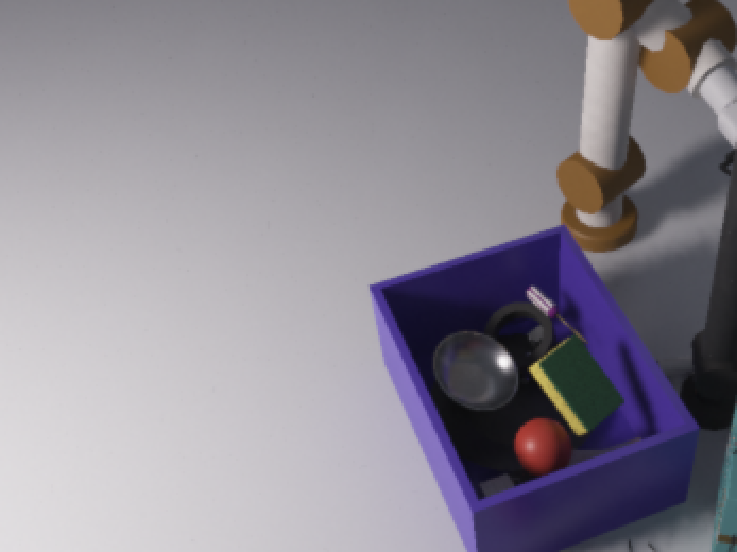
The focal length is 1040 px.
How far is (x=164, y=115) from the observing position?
2.090 metres

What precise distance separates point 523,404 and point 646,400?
0.206 meters

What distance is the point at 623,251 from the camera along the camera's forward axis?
1.681m

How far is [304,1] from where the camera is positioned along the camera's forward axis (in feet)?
7.619

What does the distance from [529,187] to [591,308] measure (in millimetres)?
418

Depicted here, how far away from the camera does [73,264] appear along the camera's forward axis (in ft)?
5.994

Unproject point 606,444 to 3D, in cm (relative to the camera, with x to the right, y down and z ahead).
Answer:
(33.3, 23.6, 142.0)

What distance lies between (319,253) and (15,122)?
28.97 inches

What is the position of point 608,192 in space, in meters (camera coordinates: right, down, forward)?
(0.372, -0.131, 1.592)

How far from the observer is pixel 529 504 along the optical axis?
1214mm

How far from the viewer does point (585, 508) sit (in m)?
1.265

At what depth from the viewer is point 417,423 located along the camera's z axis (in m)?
1.423

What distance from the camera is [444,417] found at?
1.476 m

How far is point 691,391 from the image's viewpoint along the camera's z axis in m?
1.424

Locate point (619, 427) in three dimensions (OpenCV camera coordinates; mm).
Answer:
(355, 215, 1437)
